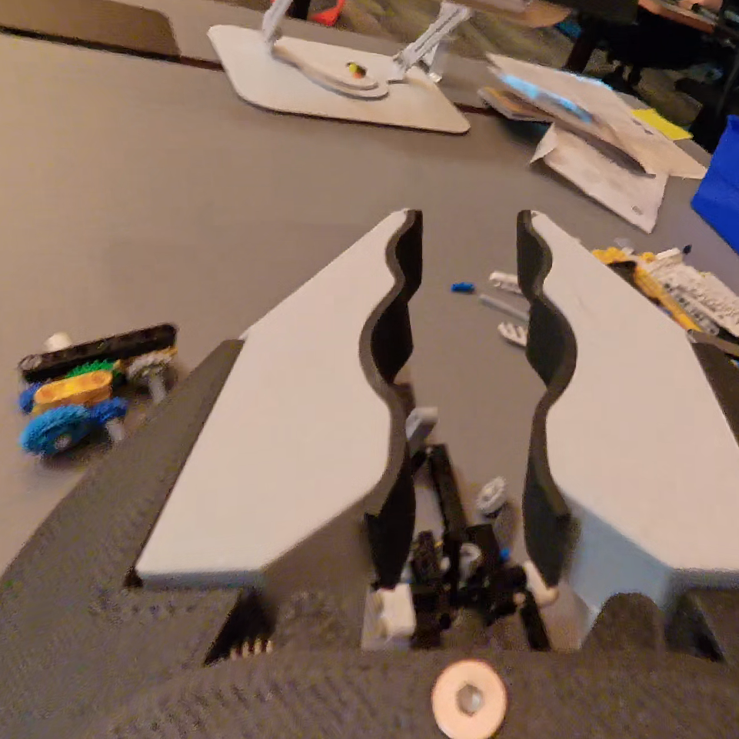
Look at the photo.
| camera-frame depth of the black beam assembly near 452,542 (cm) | 22.2 |
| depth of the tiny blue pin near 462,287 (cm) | 39.0 |
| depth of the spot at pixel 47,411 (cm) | 24.7 |
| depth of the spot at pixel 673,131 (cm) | 80.5 |
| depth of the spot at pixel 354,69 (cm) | 57.0 |
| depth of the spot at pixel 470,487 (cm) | 29.1 |
